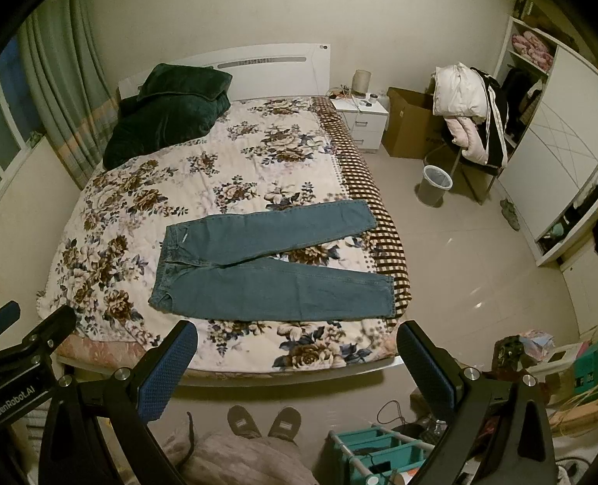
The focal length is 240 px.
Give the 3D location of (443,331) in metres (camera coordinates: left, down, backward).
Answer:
(-0.952, 0.575, -1.265)

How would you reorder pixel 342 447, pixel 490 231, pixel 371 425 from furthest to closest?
pixel 490 231 > pixel 371 425 > pixel 342 447

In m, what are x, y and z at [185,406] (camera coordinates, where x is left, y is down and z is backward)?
(0.622, 0.890, -0.960)

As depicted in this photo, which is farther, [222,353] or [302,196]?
[302,196]

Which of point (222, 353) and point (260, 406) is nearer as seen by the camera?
point (222, 353)

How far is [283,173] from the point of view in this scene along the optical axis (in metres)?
1.19

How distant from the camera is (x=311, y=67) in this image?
1.68 metres

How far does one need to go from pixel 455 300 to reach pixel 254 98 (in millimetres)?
2308

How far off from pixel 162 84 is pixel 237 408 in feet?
7.52

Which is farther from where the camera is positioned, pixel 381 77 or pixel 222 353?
pixel 381 77

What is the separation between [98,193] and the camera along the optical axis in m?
1.12

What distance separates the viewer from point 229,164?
1.24m

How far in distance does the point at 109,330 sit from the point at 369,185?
1.42m

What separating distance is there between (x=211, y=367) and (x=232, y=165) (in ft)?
3.33

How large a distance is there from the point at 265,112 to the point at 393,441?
2228mm

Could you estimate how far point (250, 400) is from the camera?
1.02 m

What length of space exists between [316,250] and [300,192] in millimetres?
326

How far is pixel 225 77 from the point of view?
154.8 cm

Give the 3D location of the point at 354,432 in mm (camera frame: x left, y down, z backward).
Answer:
(-297, 988, -922)

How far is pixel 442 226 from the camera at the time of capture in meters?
1.75

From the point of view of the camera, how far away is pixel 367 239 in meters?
0.97

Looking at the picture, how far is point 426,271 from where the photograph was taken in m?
1.52

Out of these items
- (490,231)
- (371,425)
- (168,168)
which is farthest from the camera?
(490,231)
